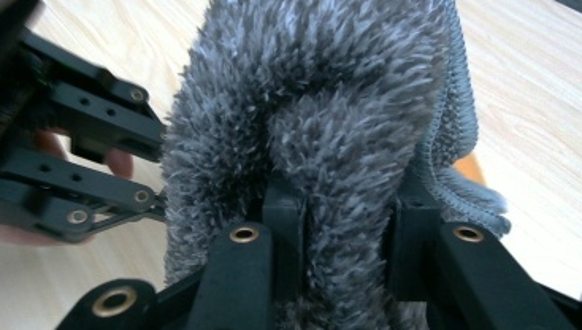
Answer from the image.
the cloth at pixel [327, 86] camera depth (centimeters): 7
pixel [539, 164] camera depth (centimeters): 24
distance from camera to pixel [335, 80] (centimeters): 7
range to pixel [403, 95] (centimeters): 7
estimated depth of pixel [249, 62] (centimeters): 7
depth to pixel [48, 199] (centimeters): 13
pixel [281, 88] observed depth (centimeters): 7
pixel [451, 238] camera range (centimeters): 7
